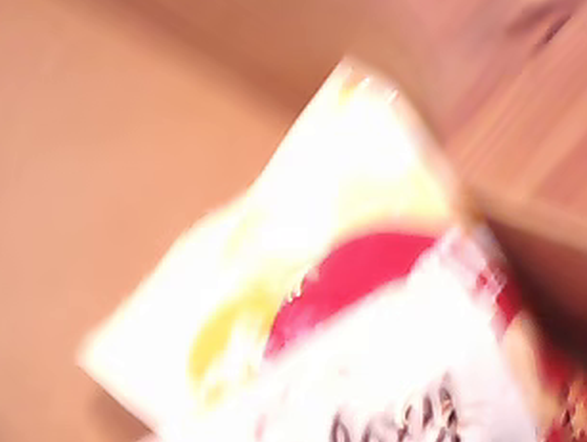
Please determine how far apart the spot at (79, 331) and the spot at (524, 14) are. In inches, please. -> 10.8 in
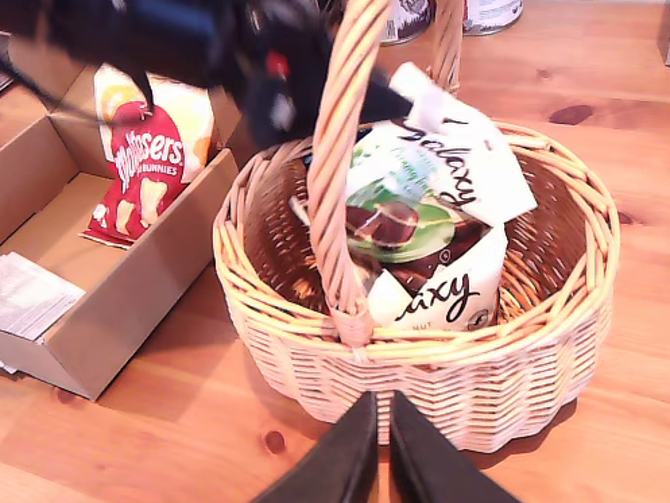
Please determine how far apart the basket at (473, 374) and the spot at (339, 177) are. In inches, please. -> 4.7 in
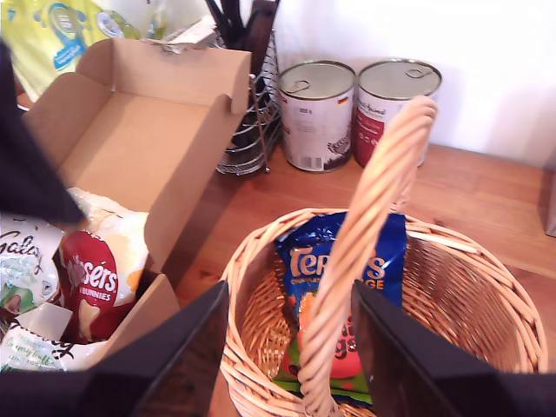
Please determine how far apart the spot at (199, 16) and the spot at (109, 257) are. In inches, please. -> 17.0 in
